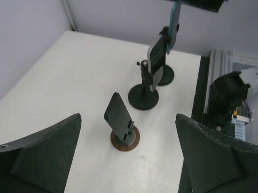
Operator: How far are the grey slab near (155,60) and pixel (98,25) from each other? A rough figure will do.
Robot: 57cm
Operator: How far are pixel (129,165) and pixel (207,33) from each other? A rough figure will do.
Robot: 61cm
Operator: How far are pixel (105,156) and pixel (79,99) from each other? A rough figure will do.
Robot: 24cm
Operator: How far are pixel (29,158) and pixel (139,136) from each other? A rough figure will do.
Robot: 44cm
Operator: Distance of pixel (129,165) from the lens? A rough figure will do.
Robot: 46cm
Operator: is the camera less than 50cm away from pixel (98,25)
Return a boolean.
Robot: False
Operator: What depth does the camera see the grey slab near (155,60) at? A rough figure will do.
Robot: 39cm
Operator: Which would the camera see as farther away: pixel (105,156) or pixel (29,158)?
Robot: Pixel (105,156)
